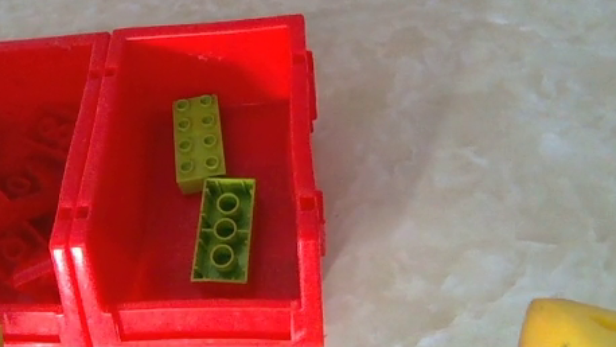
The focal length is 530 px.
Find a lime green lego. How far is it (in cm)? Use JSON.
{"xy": [221, 261], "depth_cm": 30.4}
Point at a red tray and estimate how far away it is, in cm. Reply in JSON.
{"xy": [113, 288], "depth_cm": 27.8}
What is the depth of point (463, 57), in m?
0.380
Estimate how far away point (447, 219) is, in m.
0.318
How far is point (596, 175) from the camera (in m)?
0.320
